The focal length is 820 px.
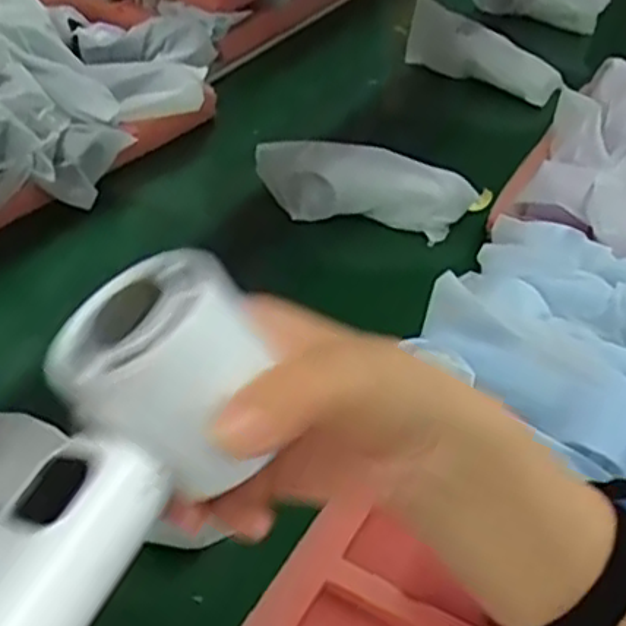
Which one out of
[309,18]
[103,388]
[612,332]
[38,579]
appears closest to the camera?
[38,579]

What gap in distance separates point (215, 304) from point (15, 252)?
54.9 cm

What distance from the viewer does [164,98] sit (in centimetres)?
78.8

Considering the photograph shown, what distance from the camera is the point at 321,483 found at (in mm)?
296

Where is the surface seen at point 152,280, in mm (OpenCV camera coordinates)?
(-47, -10, 244)

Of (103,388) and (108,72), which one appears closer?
(103,388)

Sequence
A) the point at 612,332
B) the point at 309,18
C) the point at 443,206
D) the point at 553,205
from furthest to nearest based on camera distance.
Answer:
1. the point at 309,18
2. the point at 443,206
3. the point at 553,205
4. the point at 612,332

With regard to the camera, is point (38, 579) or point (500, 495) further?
point (500, 495)

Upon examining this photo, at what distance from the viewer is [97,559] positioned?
0.696 feet

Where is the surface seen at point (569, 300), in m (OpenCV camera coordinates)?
(0.184, -0.009, 0.586)

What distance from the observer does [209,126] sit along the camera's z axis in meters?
0.878

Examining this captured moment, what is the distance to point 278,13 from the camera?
102.1 cm

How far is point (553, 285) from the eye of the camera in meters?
0.596

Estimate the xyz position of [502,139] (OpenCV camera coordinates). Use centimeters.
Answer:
(24.9, -22.8, 107.0)

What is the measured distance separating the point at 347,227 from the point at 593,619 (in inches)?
18.88

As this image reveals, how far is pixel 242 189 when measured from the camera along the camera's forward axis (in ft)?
2.896

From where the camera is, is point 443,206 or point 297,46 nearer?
point 443,206

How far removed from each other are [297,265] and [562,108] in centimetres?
29.7

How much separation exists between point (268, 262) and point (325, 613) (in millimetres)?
453

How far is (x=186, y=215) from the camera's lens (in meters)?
0.850

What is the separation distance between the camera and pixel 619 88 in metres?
0.837

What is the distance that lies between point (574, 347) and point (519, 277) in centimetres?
7.6

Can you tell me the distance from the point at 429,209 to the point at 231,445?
541 millimetres
